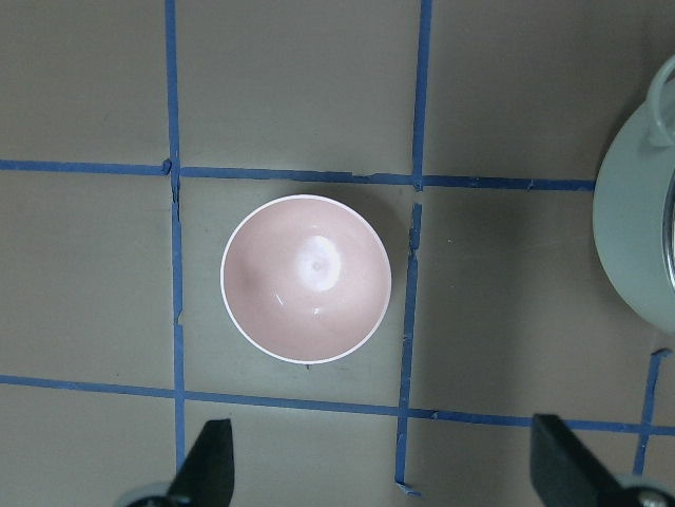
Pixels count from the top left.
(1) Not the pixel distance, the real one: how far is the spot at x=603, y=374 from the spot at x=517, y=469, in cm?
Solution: 13.2 centimeters
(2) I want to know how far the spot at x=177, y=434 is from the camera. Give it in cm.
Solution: 53.7 centimeters
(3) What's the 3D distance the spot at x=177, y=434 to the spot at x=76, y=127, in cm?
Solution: 33.9 centimeters
